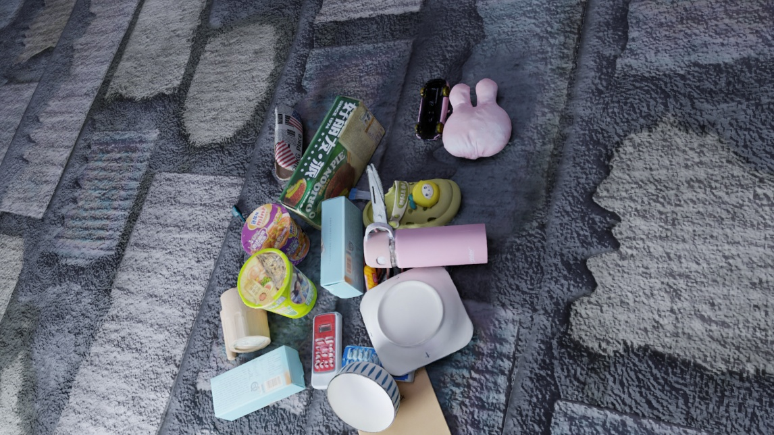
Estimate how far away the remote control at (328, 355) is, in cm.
109.7
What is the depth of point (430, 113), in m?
1.151
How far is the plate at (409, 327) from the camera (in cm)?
100.3
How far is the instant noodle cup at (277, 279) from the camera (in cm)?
113.0
